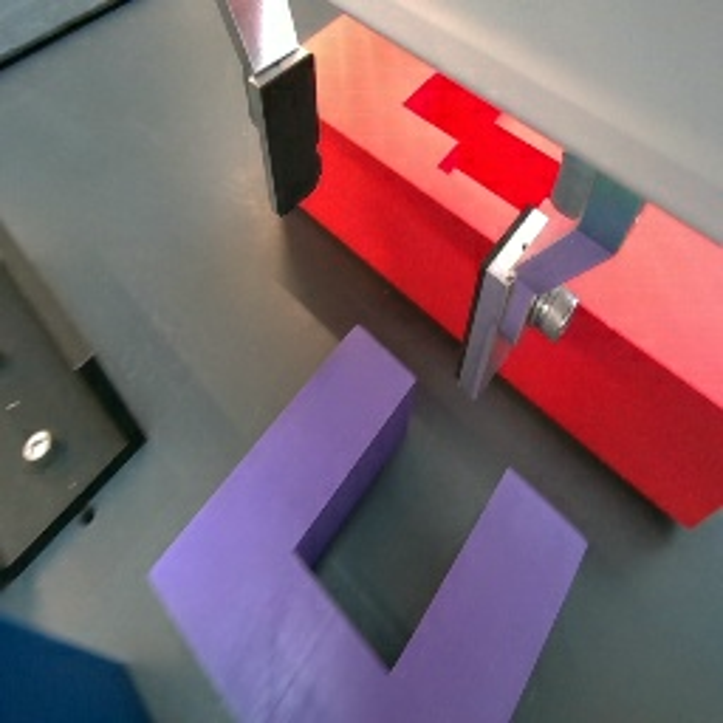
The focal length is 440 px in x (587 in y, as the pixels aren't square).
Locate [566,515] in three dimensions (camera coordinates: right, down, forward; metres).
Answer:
(0.085, 0.046, 0.175)

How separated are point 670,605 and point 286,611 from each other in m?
0.140

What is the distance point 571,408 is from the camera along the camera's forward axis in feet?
0.577

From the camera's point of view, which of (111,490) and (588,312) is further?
(111,490)

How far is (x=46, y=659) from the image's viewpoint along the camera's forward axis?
0.105 m

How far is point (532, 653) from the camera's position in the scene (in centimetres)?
12.7

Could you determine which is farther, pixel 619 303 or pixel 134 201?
pixel 134 201

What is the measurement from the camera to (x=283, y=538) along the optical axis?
5.55 inches

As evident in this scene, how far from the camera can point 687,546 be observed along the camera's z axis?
0.169 meters

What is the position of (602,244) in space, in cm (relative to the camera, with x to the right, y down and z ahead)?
(5.2, -1.8, 9.1)

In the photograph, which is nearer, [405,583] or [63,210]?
[405,583]

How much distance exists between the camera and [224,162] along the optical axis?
0.267 metres

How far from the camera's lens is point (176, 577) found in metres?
0.136

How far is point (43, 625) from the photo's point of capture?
157 millimetres

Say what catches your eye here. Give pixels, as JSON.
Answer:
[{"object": "red board", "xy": [580, 286]}]

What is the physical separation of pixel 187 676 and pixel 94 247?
0.176 metres

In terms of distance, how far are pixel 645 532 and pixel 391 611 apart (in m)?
0.103

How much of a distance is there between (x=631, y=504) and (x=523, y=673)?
85 millimetres
